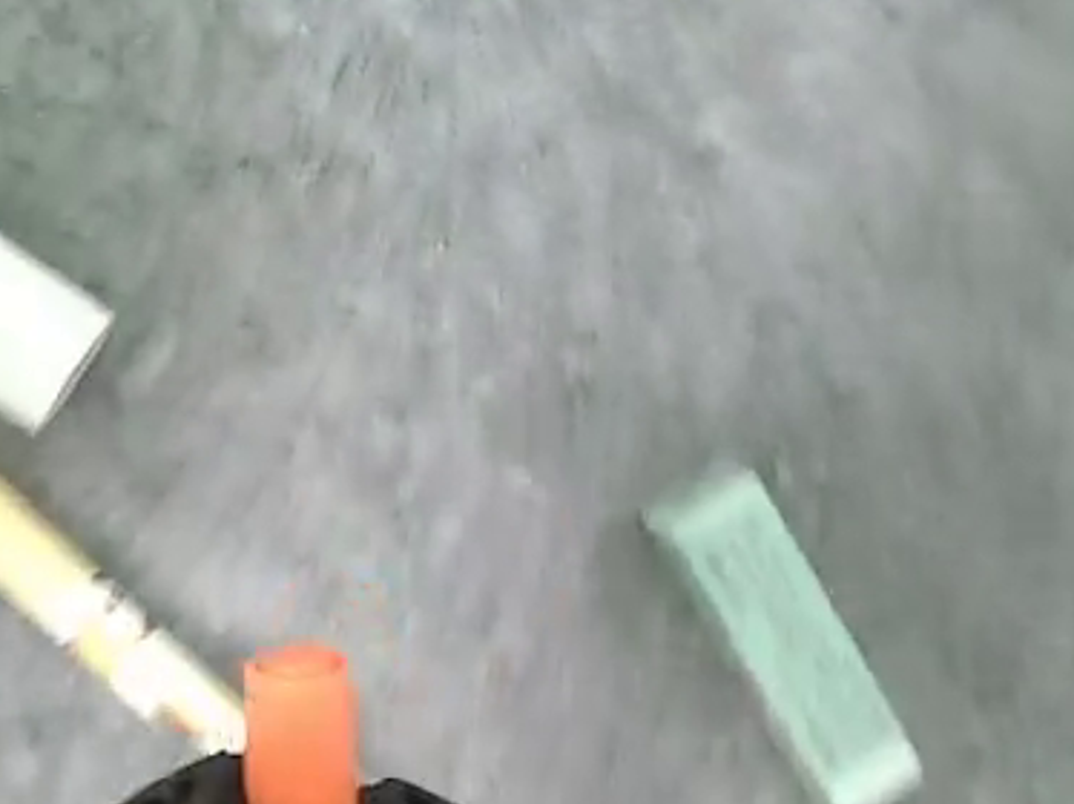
the mint eraser at (779,641) width across:
1.9 centimetres.
measured depth of the orange-capped pen at (300,750):
12.1 centimetres.
the mint eraser at (779,641) size along longest axis:
6.6 centimetres.
